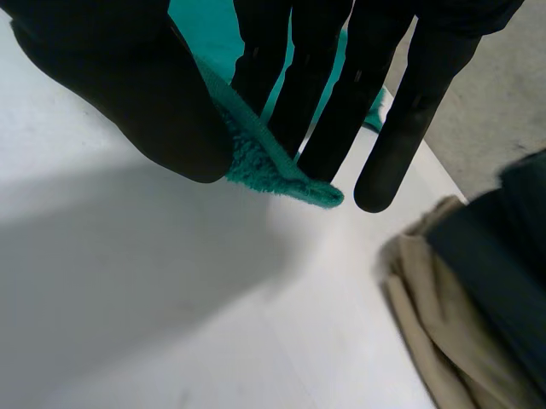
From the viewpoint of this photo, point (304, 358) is 160mm away.
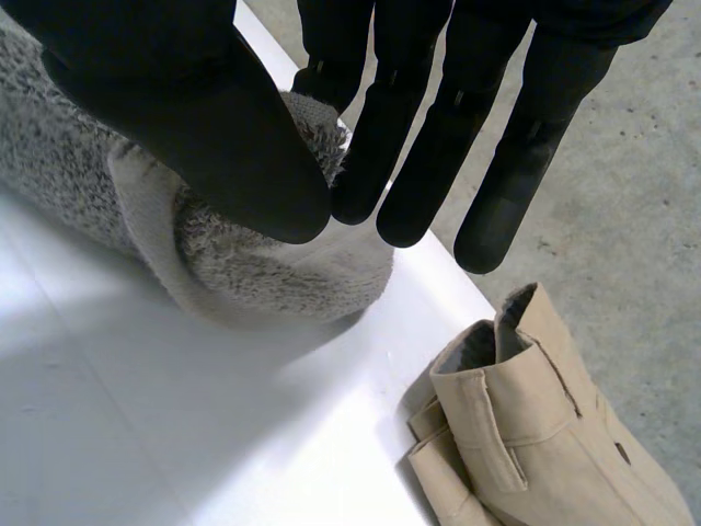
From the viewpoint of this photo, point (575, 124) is 548mm away.
